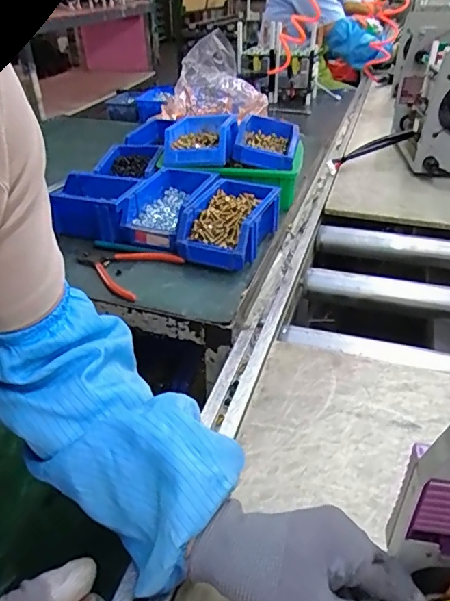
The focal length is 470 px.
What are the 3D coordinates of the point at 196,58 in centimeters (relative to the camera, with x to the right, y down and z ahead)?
(-6.4, -54.9, 106.5)

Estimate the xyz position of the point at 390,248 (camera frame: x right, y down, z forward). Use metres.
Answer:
(0.286, -0.090, 0.808)

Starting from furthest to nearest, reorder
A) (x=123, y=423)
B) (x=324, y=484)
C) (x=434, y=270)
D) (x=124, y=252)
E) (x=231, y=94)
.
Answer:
(x=231, y=94) → (x=434, y=270) → (x=124, y=252) → (x=324, y=484) → (x=123, y=423)

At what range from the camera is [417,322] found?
2.297ft

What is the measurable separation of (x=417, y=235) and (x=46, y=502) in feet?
2.286

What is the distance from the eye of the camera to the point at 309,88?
1.494 m

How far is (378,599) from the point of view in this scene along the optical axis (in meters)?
0.267

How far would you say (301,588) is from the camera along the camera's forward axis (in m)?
0.260

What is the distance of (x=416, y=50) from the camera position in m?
1.109

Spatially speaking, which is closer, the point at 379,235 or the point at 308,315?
the point at 308,315

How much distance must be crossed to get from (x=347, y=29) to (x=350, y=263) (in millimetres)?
1507

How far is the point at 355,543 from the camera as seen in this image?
270 mm

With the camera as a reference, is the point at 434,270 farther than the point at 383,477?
Yes

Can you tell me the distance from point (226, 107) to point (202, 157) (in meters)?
0.350

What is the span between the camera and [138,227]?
2.276 ft

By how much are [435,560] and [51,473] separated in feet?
0.821

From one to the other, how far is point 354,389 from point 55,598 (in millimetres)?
340

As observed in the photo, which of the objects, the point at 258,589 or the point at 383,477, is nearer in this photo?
the point at 258,589

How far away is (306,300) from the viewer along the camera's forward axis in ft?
2.392

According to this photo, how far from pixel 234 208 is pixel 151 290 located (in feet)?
0.579

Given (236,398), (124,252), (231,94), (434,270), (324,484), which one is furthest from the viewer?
(231,94)

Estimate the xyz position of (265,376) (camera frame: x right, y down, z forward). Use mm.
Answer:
(45, 83, 515)

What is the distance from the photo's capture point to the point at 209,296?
24.13 inches
